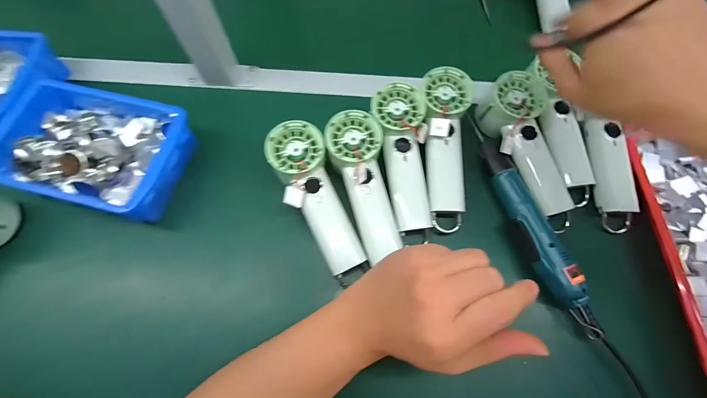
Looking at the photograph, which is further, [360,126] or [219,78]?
[219,78]

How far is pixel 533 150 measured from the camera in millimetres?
385

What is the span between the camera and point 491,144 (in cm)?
40.3

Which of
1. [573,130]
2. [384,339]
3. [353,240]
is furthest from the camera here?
[573,130]

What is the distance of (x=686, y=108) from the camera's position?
233mm

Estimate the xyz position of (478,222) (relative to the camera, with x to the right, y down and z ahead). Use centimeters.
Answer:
(15.8, 3.0, 40.9)

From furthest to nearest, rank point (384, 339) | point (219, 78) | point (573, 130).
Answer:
point (219, 78) > point (573, 130) > point (384, 339)

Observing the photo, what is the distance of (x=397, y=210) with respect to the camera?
14.50 inches

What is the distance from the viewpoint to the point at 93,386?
17.94 inches

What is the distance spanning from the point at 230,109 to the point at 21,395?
464mm

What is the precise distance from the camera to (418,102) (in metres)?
0.383

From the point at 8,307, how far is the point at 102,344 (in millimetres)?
127

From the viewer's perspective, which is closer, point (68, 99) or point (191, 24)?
point (191, 24)

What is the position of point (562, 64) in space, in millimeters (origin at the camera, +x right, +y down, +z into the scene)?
(183, -118, 282)

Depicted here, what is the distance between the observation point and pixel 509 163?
38.6 centimetres

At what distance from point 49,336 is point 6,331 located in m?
0.043

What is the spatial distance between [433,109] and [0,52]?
569 millimetres

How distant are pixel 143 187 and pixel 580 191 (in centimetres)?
50.8

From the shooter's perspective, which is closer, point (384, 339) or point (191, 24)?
point (384, 339)

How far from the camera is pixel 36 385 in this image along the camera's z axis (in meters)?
0.406

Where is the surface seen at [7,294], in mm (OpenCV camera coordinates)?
(-414, 114, 386)

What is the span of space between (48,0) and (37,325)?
1616 millimetres

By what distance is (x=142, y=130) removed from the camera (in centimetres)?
39.9
